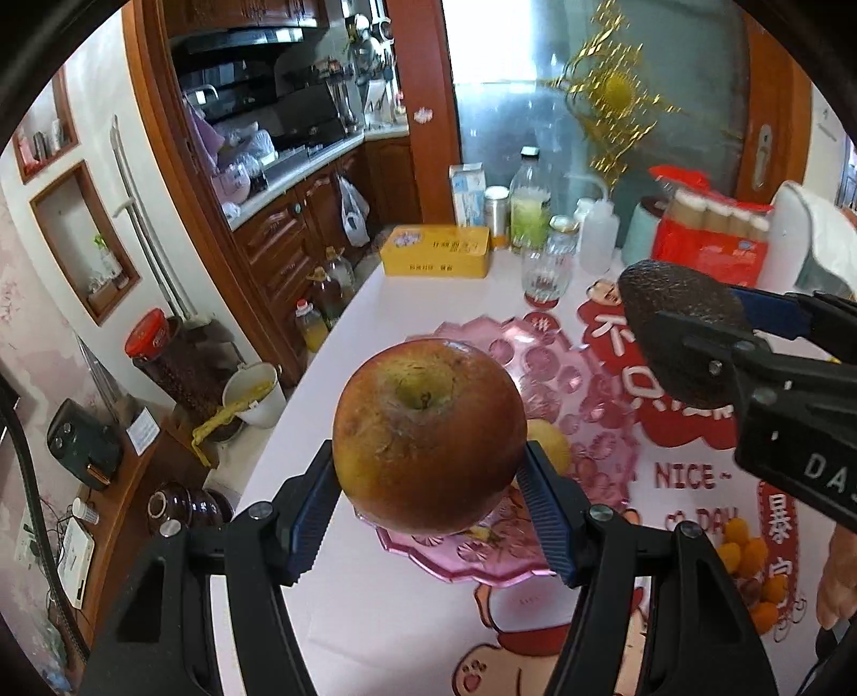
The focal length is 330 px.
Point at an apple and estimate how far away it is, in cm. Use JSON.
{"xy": [429, 424], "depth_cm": 8.5}
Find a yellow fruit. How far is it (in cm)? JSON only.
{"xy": [542, 429], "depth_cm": 27.4}
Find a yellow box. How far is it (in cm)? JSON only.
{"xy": [415, 250], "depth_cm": 53.1}
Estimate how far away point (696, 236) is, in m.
0.34
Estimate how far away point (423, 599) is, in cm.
24.4
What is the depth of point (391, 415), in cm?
8.7
